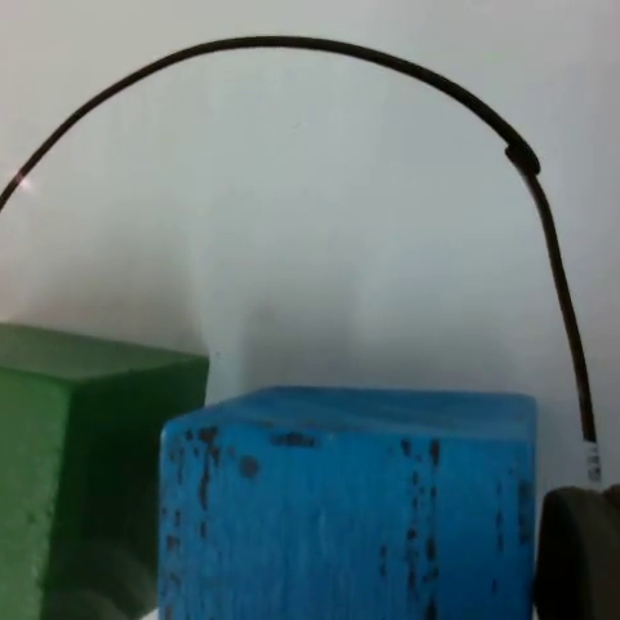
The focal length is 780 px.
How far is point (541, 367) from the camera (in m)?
0.142
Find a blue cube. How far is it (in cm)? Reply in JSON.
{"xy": [315, 503], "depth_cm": 9.9}
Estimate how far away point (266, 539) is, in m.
0.101
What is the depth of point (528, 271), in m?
0.142
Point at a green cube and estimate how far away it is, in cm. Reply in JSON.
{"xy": [22, 429], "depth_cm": 11.6}
